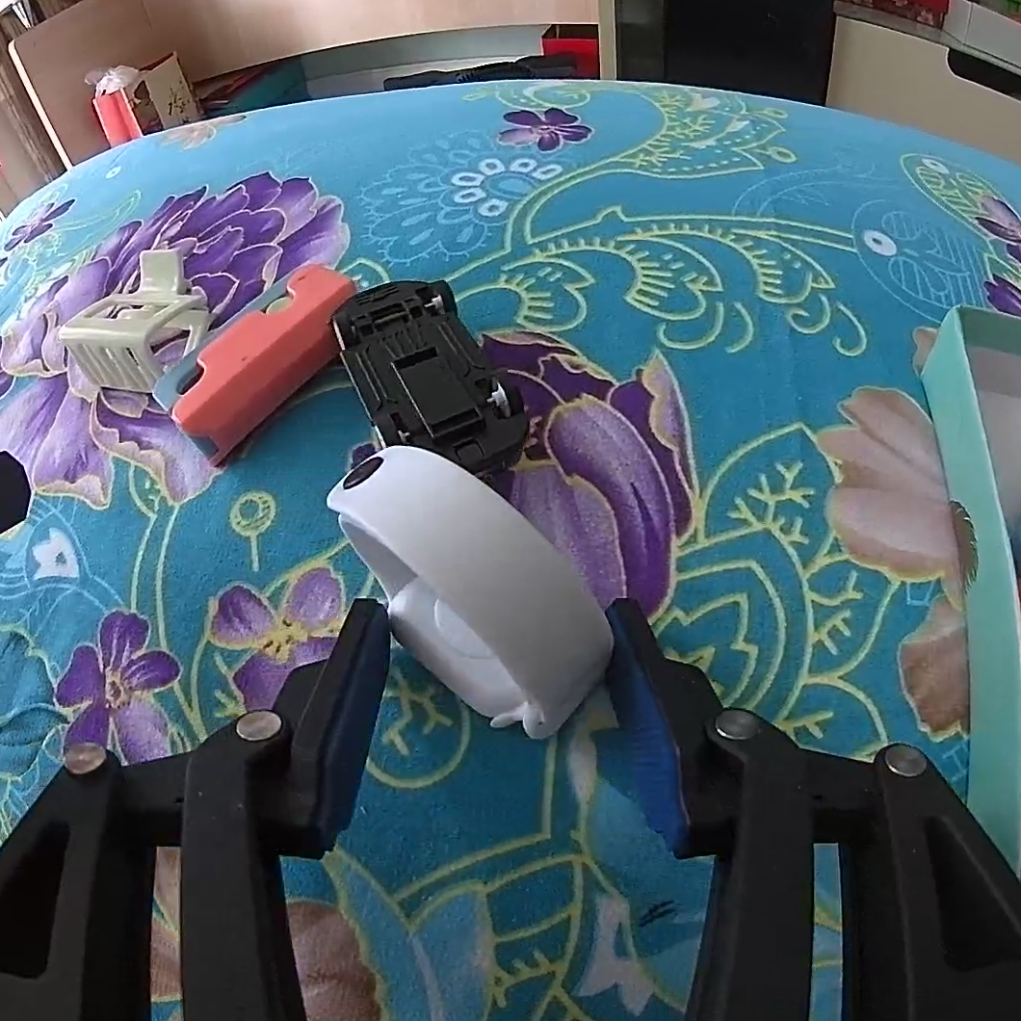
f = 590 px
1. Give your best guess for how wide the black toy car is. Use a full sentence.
A grasp on the black toy car requires a jaw opening of about 0.035 meters.
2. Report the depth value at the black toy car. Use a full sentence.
The estimated depth of the black toy car from the camera is 0.144 meters.
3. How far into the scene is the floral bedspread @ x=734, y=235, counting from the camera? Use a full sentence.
The depth of the floral bedspread is 0.192 meters.
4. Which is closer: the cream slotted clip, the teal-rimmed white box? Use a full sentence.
The nearer to the camera, of the cream slotted clip and the teal-rimmed white box, is the teal-rimmed white box.
